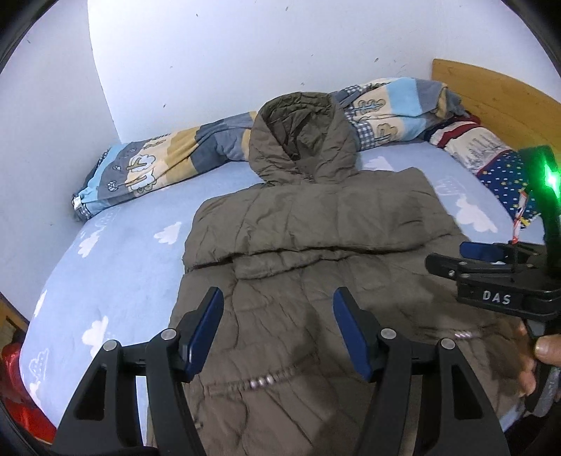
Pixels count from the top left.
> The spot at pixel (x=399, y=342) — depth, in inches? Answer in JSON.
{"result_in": 2.4}
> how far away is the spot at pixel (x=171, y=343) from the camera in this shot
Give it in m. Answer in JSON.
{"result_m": 0.066}
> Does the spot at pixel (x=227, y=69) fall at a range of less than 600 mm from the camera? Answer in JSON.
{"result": false}
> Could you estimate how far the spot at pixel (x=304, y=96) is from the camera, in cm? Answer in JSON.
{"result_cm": 50.8}
